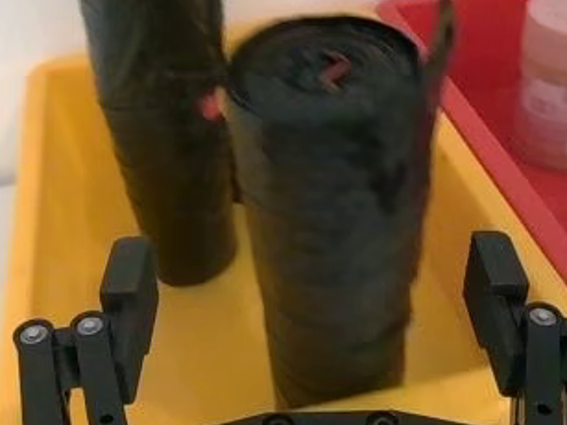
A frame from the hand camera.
| the surface at (163, 150) observed depth | 29.4 cm |
| viewer distance to the surface at (109, 189) | 38.2 cm |
| lens-to-surface at (549, 259) distance | 25.0 cm |
| closest to lens, the surface at (26, 305) or the surface at (298, 302) | The surface at (298, 302) |
| the surface at (56, 366) range from camera | 14.6 cm |
| the surface at (12, 424) observed depth | 21.8 cm |
